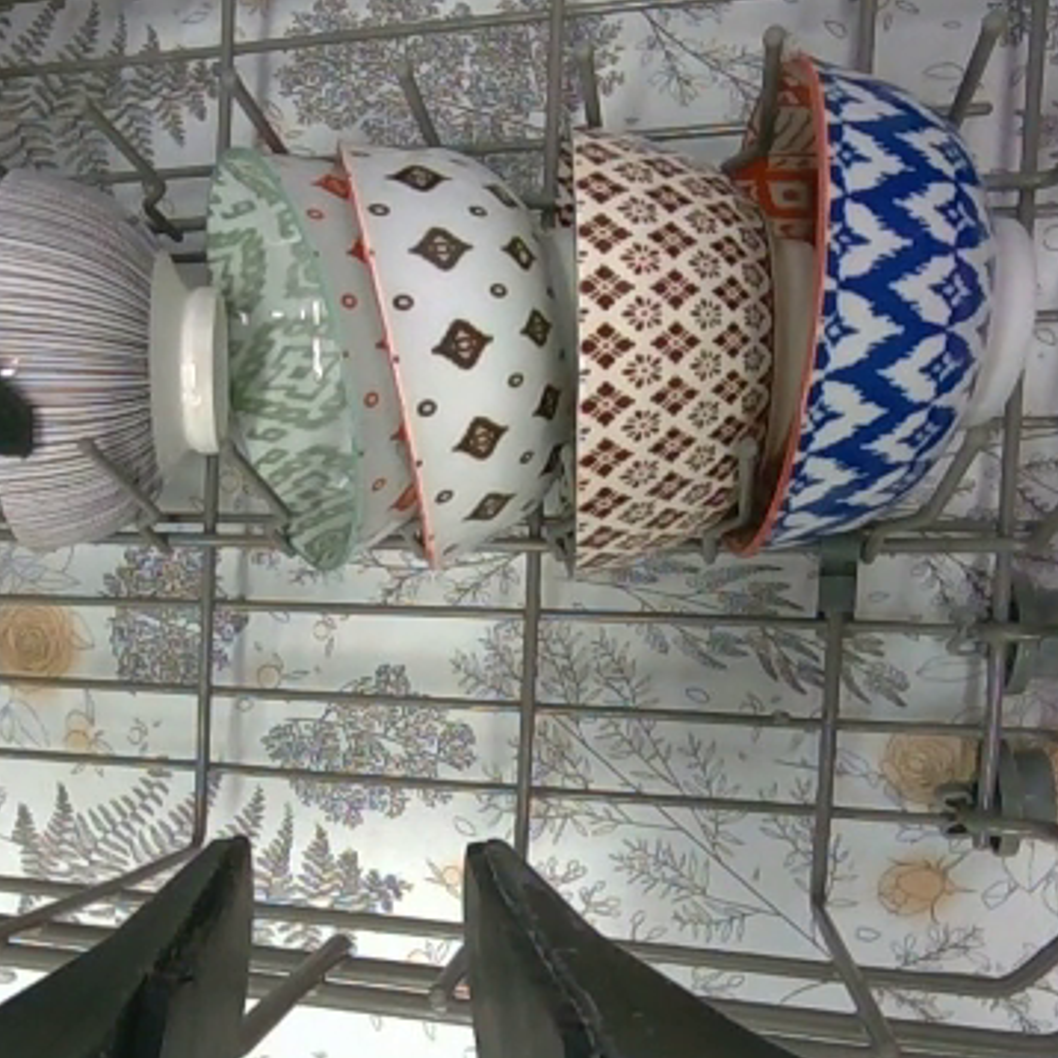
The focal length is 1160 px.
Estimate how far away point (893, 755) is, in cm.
36.3
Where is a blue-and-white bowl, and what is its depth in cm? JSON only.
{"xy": [905, 246], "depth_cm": 23.1}
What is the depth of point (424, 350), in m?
0.266
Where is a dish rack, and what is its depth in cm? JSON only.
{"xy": [1044, 580], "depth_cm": 35.0}
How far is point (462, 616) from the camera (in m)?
0.397
